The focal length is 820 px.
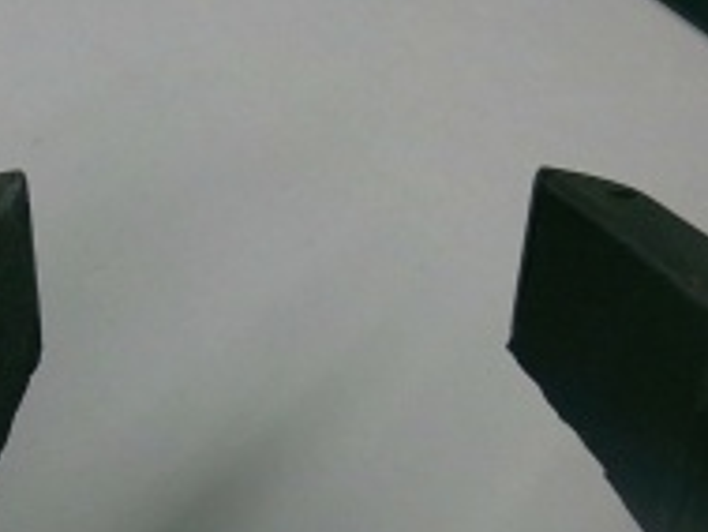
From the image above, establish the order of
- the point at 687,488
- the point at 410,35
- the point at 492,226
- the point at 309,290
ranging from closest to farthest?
the point at 687,488 < the point at 309,290 < the point at 492,226 < the point at 410,35

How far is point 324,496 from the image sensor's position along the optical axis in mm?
151

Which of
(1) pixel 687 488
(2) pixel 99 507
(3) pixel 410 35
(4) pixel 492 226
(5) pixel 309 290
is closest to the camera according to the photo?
(1) pixel 687 488

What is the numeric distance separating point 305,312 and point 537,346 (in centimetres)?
7.1

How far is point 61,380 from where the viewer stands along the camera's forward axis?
0.480 ft

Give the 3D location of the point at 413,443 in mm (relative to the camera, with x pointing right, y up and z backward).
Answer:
(11, -35, -162)

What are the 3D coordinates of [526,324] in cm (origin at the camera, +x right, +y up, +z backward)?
(2.2, -0.8, -11.0)

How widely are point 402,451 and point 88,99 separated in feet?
0.348

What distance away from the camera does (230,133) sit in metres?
0.191

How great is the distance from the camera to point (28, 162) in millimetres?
170

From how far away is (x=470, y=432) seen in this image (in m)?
0.167

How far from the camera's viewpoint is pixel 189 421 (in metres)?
0.150

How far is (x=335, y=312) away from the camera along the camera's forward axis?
173mm

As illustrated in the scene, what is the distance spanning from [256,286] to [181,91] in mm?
56

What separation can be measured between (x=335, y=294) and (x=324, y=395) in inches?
0.94

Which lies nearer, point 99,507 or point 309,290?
point 99,507

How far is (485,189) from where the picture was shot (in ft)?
0.670

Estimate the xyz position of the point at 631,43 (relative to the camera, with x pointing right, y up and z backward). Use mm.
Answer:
(80, 65, -252)

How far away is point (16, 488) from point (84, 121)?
8.6 centimetres

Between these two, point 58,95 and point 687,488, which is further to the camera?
point 58,95

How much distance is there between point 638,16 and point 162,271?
174mm

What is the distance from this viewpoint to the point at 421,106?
0.214m
